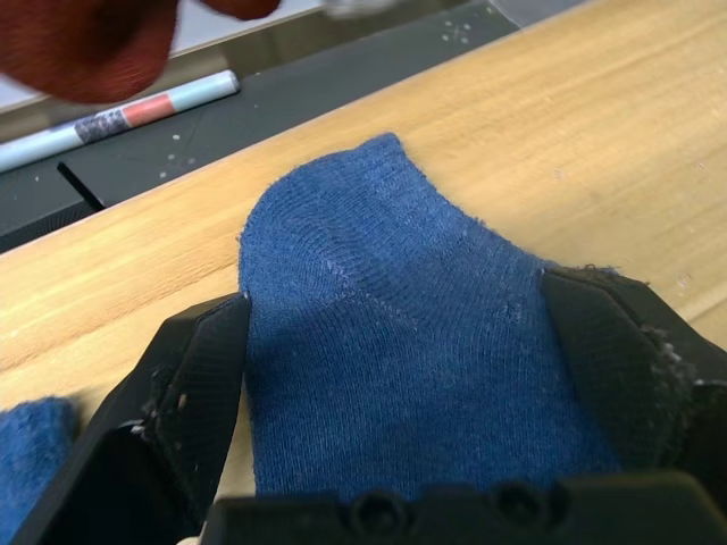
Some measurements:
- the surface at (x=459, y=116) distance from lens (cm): 14.0
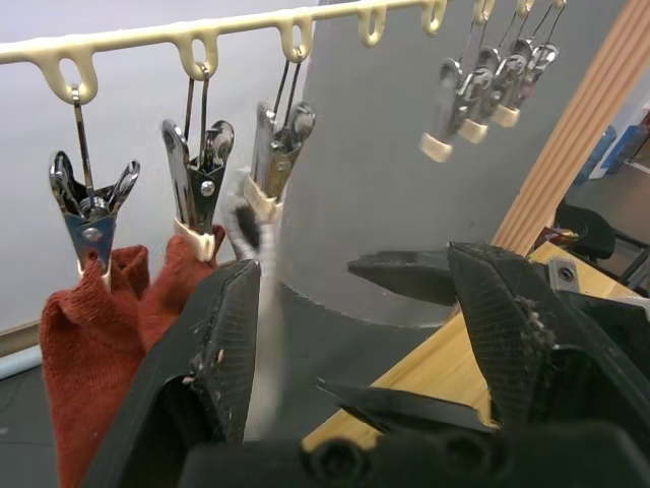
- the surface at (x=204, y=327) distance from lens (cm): 7.2
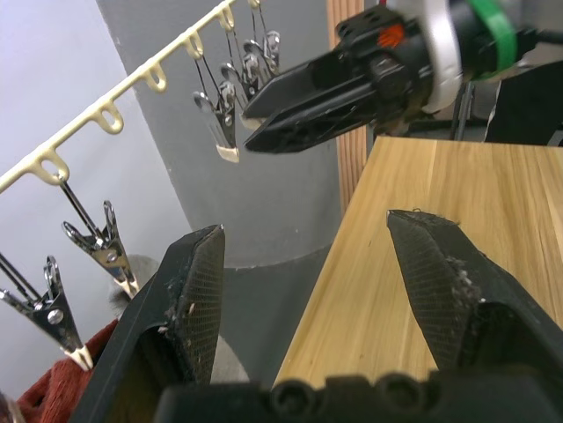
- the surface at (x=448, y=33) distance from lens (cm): 16.0
